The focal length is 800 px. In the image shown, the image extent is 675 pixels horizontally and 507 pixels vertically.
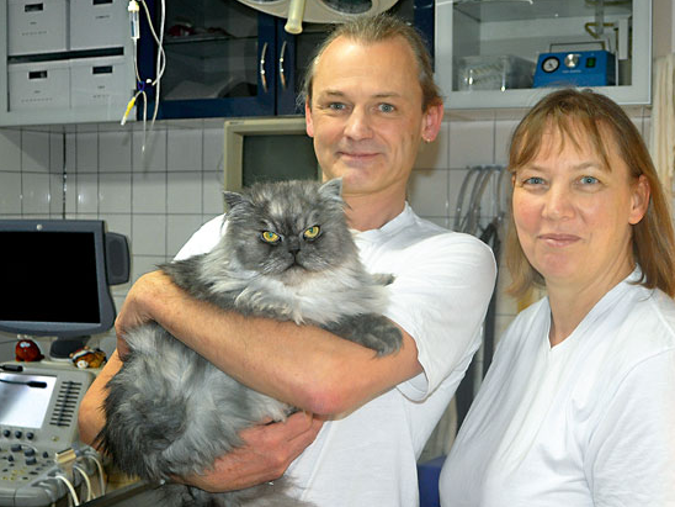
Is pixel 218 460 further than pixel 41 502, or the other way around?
pixel 41 502

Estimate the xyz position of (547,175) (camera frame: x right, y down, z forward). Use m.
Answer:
(0.33, -0.12, 1.27)

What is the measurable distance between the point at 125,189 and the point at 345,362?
2.95 metres

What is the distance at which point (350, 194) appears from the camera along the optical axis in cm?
144

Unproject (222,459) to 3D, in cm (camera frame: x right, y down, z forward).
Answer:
(-18, 32, 125)

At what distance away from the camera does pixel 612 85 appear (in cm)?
263

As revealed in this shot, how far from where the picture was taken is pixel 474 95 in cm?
282

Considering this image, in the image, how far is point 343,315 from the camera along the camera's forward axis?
1270 mm

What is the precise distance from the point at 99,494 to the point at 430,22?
1.99 m

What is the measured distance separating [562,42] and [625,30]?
0.70 ft

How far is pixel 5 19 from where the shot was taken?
3556 millimetres

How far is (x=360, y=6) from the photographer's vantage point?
1.57 m

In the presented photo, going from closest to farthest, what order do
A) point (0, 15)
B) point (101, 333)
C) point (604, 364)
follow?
point (604, 364) < point (101, 333) < point (0, 15)

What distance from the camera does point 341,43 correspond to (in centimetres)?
143

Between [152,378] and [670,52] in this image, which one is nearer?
[152,378]

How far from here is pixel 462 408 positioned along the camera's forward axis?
2.95 metres

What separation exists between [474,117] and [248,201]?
6.41 feet

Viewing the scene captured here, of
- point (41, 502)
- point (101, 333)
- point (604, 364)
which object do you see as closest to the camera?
point (604, 364)

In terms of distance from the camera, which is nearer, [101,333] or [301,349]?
[301,349]

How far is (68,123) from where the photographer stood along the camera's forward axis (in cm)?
348

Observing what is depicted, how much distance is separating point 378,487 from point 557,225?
498 millimetres

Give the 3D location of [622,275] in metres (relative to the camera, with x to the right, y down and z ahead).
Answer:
(0.46, 0.04, 1.29)

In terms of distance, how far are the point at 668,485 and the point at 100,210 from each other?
3350 millimetres
